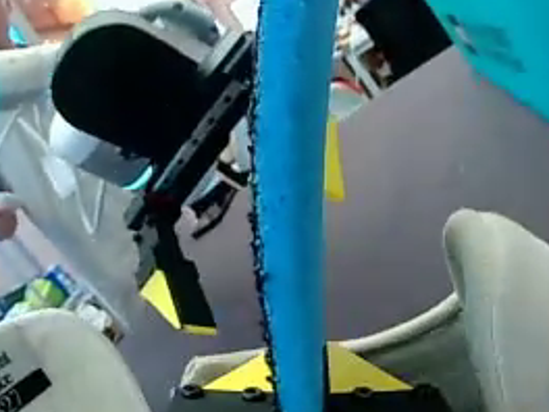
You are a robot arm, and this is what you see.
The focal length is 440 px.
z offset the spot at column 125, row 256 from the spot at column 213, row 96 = 81.2 centimeters
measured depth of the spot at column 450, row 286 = 25.2 centimeters
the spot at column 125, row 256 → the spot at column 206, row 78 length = 90.5 centimeters
